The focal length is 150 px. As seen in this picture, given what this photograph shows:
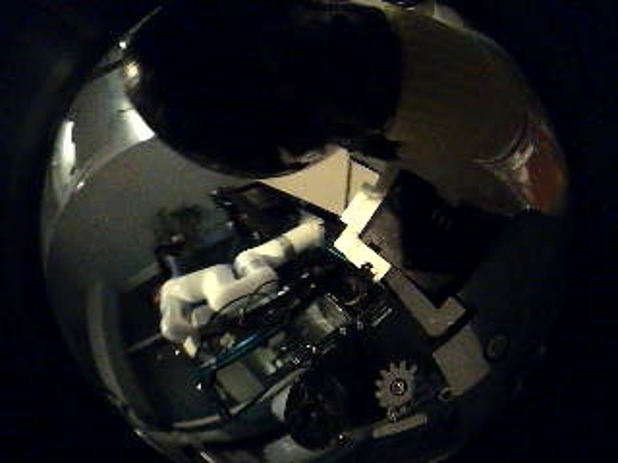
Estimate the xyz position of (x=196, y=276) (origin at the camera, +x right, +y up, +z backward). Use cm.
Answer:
(-30.6, -13.5, -33.0)

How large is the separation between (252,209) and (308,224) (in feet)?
1.292

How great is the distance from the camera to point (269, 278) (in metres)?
0.384

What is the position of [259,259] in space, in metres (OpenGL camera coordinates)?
(-0.145, -0.096, -0.429)

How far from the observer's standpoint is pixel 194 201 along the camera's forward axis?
1702 mm

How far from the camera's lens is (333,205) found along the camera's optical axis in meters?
0.402

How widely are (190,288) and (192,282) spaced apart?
0.017 meters

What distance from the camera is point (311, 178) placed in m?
0.438

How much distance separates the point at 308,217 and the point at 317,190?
161mm

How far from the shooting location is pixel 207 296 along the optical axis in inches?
12.24

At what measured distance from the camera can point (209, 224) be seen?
209.3cm

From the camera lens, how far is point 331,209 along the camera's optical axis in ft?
1.349

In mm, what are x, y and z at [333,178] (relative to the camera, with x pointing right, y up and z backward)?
(68, 130, -371)

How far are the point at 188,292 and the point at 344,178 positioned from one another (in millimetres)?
506

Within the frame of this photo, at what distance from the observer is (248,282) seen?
0.344 m

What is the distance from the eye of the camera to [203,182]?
5.445 ft
